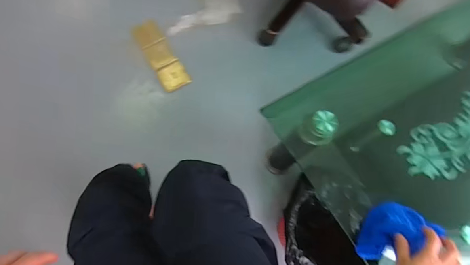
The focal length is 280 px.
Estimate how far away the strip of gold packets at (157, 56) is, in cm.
116.2
